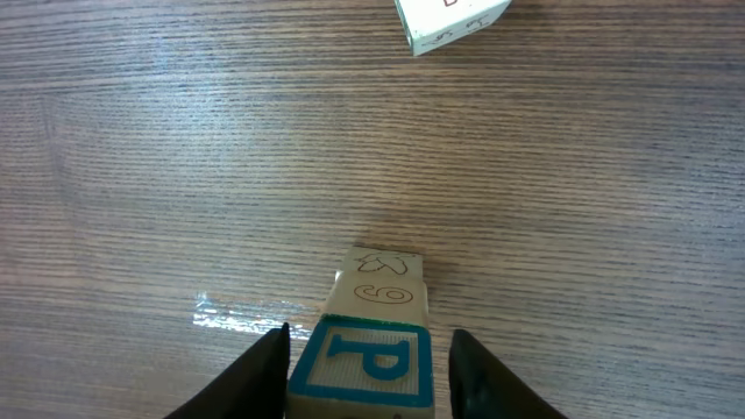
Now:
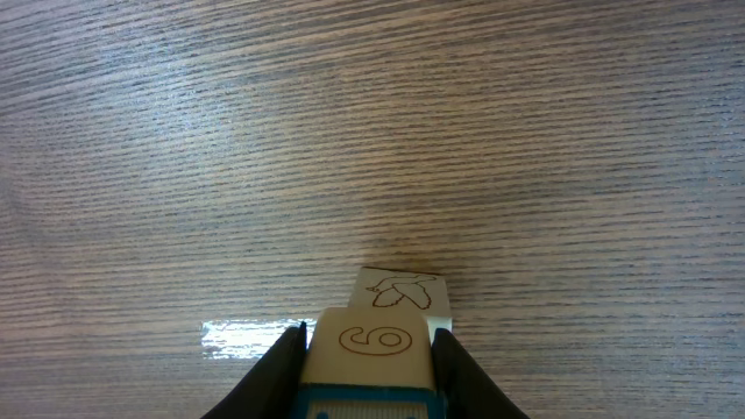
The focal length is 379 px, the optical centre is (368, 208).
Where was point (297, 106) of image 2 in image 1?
[309, 124]
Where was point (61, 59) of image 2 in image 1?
[124, 57]
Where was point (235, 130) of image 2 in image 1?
[256, 136]
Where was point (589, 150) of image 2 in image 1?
[536, 195]
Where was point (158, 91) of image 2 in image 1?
[199, 94]
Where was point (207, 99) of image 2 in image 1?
[237, 107]
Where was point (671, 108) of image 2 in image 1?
[602, 172]
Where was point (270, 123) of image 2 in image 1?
[285, 134]
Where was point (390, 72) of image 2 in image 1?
[387, 109]
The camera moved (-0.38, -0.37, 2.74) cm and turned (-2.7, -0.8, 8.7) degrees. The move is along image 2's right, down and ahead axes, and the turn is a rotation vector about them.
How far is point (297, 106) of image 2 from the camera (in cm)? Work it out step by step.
Match in image 1: (309, 124)
Lens distortion: small
With the camera's turn undone = (309, 124) rotated by (2.7, 0.8, -8.7) degrees = (300, 115)
Disparity in y = 115 − 106 = 9 px, too small to triangulate
Depth by eye ≈ 12.3 cm
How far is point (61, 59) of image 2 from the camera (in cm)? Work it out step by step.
Match in image 1: (124, 57)
Lens distortion: small
With the camera's turn undone = (124, 57) rotated by (2.7, 0.8, -8.7) degrees = (106, 76)
Disparity in x = 106 − 61 = 45 px
Pixels from centre = 106 − 368 = -262 px
Depth = (focal length × move right − pixels from centre × move ahead) ÷ disparity = (379 × (-0.38) − (-262) × 2.74) ÷ 45 = (-144.02 − (-717.88)) ÷ 45 = 573.86 ÷ 45 = 12.8 cm
